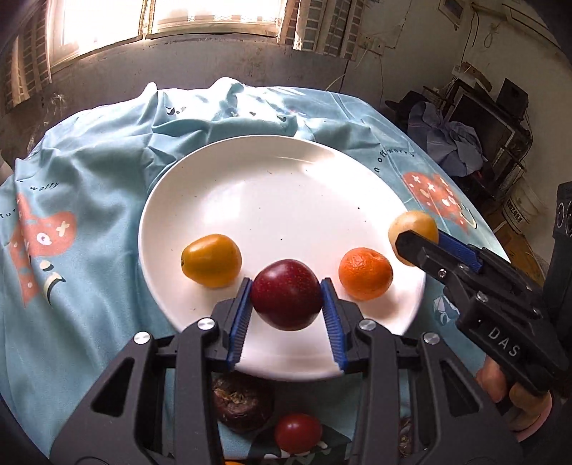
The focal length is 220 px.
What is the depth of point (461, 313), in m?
0.070
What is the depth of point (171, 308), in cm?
11.2
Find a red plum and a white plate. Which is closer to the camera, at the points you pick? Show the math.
Red plum: pixel (286, 299), depth ≈ 10.1 cm
White plate: pixel (286, 200), depth ≈ 22.7 cm
Depths: 10.1 < 22.7
Answer: red plum
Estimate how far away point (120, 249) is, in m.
0.140
